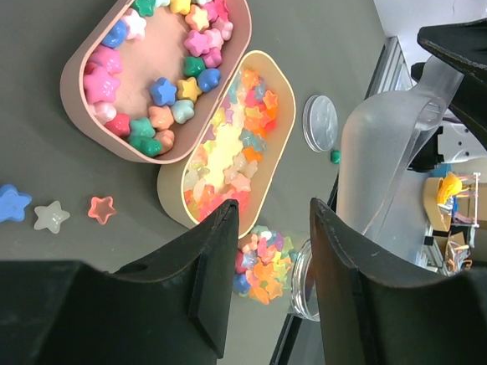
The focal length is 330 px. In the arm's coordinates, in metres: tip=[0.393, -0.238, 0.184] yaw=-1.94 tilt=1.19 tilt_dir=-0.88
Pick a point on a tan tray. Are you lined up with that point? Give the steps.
Tan tray: pixel (151, 59)
Going straight down, the gripper lands at: (113, 199)
Error right in the image ≈ 0.023 m
Error up in the image ≈ 0.118 m
Image right, in the arm's axes = (cos(yaw), sin(yaw)) = (cos(-1.94), sin(-1.94)) = (-0.361, -0.933)
Image up, in the arm's axes = (-sin(yaw), cos(yaw)) = (0.933, -0.361)
Move = error right · image right + error up · image up = 0.023 · (-0.361, -0.933) + 0.118 · (0.933, -0.361) = (0.102, -0.064) m
Target = tip + move = (0.393, -0.238) + (0.102, -0.064) = (0.495, -0.302) m
Length of the move = √(0.102² + (-0.064)²) = 0.120 m
Lined up (within 0.02 m)? 0.120 ≥ 0.02, so no
